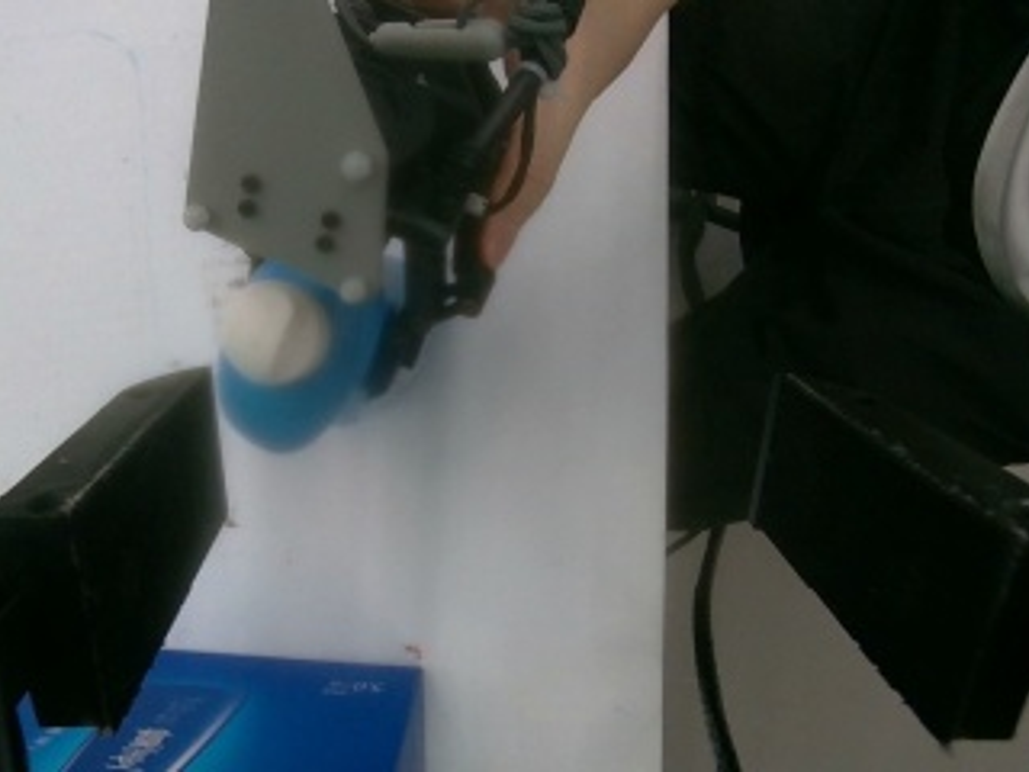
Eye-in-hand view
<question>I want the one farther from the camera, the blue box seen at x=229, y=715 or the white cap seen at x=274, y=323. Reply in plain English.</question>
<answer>Of the blue box seen at x=229, y=715 and the white cap seen at x=274, y=323, the camera is farther from the blue box.</answer>
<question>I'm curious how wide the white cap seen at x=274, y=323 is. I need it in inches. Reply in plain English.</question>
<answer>The width across the white cap seen at x=274, y=323 works out to 1.4 in.</answer>
